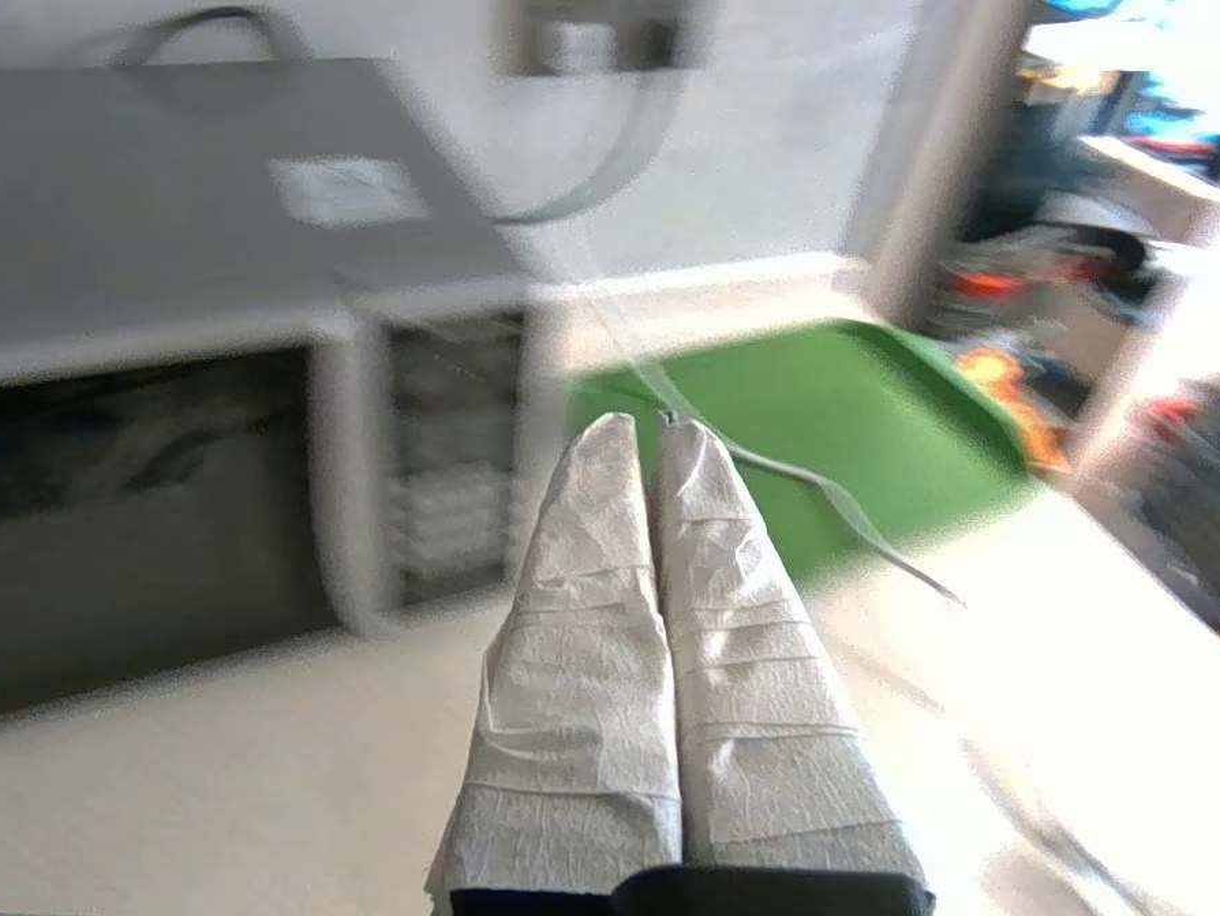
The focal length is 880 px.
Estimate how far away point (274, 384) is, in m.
0.412
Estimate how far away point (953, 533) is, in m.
0.747
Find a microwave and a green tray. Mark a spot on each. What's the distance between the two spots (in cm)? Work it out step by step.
Microwave: at (107, 318), depth ≈ 36.8 cm
Green tray: at (841, 393), depth ≈ 85.0 cm
Difference in the image plane ≈ 46.5 cm
Depth difference = 85.0 - 36.8 = 48.2 cm
Straight-line distance = √(difference in the image plane² + depth difference²) = √(46.5² + 48.2²) = 67.0 cm
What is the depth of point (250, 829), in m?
0.510
